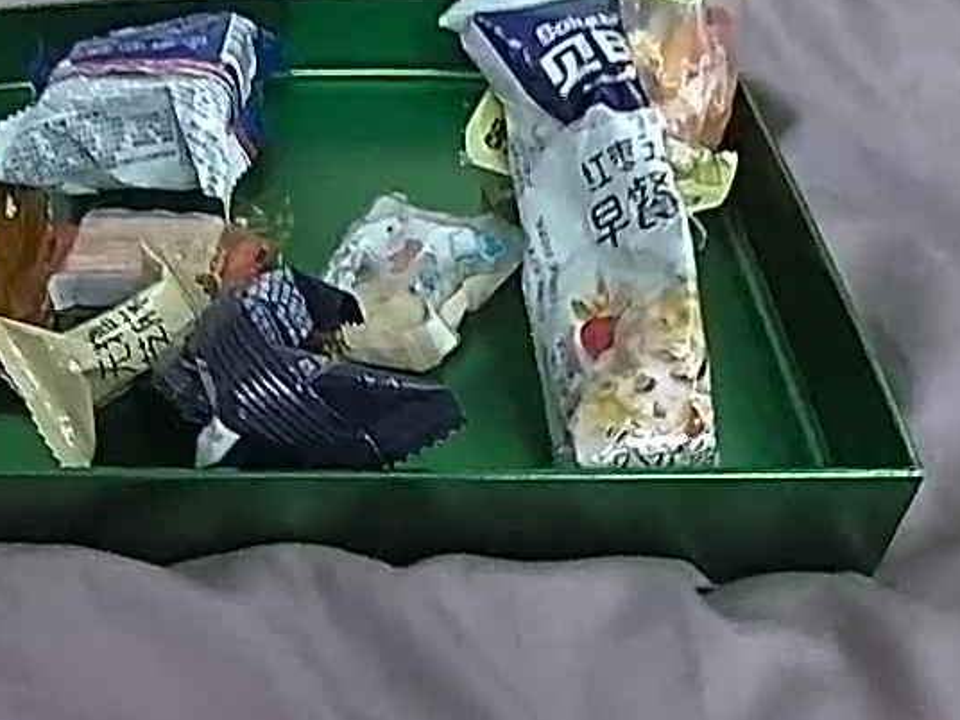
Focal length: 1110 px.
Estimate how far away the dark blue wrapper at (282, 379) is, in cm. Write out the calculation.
Real size ≈ 4.6 cm
Endpoints: (209, 309), (376, 469)
Size in the image = √((376 - 209)² + (469 - 309)²) = 231 px
Distance from the camera = focal length · real size / size in the image = 1110 · 4.6 / 231 = 22.1 cm
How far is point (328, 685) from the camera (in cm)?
18.3
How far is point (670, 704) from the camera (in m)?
0.189
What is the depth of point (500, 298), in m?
0.278
